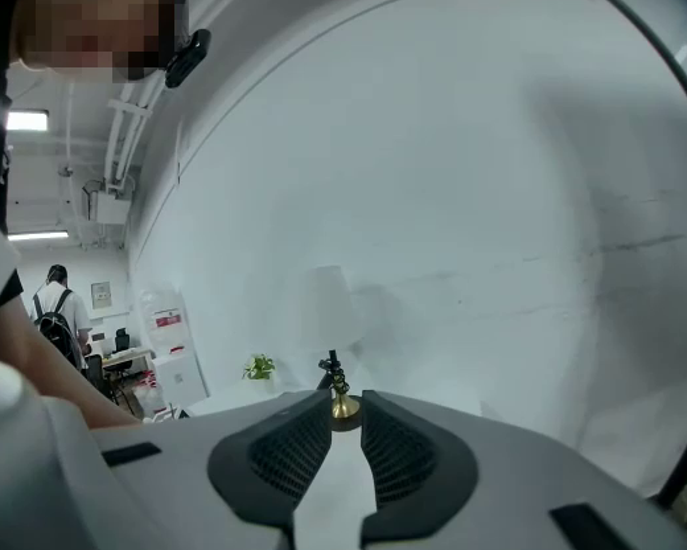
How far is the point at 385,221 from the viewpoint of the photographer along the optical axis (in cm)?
49.4

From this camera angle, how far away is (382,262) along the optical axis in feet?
1.638

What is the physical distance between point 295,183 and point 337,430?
0.736 metres

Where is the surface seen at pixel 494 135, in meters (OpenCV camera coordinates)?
(0.348, -0.336, 0.350)

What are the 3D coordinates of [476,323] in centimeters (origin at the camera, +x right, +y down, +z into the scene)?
(29.8, 10.4, 38.8)

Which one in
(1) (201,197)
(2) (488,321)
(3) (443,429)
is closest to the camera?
(3) (443,429)

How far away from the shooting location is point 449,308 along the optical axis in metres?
0.418

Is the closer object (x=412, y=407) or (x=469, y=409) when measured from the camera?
(x=412, y=407)

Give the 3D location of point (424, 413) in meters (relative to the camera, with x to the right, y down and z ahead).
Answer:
(0.036, 0.060, 0.072)

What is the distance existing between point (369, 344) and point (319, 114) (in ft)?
2.517

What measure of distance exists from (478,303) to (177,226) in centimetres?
189.1

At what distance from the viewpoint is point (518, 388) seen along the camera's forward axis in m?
0.328

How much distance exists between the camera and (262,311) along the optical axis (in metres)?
0.747

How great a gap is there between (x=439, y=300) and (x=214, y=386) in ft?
4.754

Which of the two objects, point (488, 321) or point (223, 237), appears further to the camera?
point (223, 237)

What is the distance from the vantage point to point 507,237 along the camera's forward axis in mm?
353

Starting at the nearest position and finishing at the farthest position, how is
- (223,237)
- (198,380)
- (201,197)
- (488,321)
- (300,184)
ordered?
(488,321), (300,184), (223,237), (201,197), (198,380)

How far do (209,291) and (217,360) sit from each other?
414 mm

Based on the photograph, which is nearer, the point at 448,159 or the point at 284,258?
the point at 448,159

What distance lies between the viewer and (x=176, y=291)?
131.7 cm

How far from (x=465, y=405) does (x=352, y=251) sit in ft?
1.637

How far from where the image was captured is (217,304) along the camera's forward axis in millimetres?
950

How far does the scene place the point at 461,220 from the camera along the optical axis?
0.403 m
